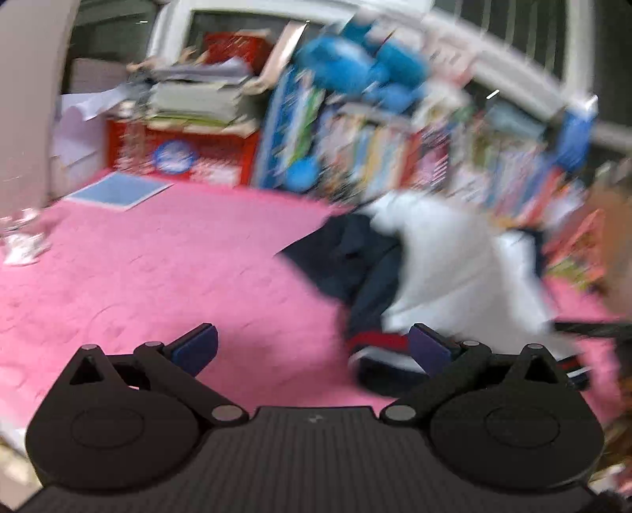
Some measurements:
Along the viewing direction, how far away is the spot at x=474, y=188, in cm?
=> around 66.2 cm
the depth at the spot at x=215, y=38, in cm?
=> around 49.0 cm
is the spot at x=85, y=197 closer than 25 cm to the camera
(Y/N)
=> N
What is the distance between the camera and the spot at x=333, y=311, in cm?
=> around 31.2 cm
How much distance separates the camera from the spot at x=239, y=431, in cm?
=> around 5.3 cm
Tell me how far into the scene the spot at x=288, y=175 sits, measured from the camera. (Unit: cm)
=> around 61.5 cm
